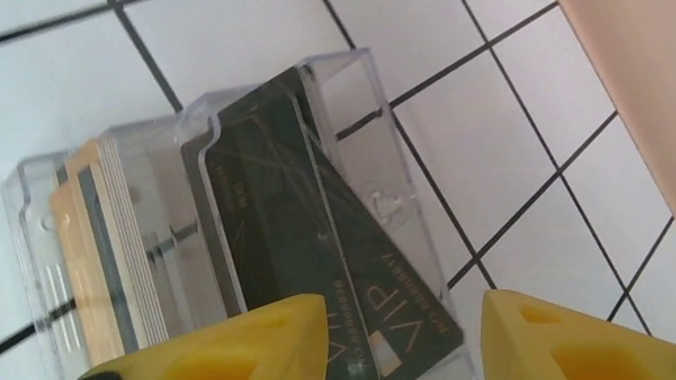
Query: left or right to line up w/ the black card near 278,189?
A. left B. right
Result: A
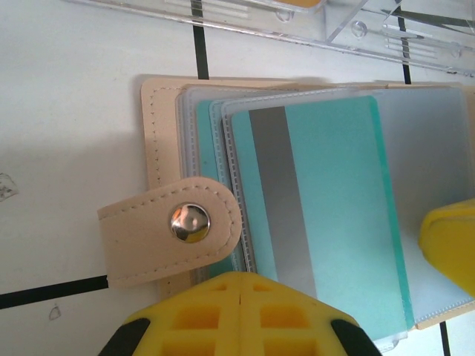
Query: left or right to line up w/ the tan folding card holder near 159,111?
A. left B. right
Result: A
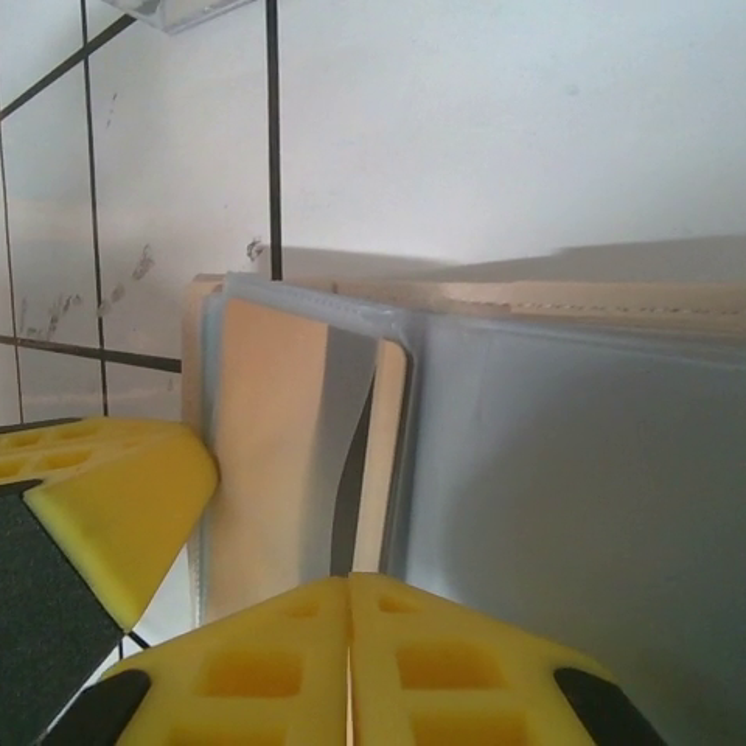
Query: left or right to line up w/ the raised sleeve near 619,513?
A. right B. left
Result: A
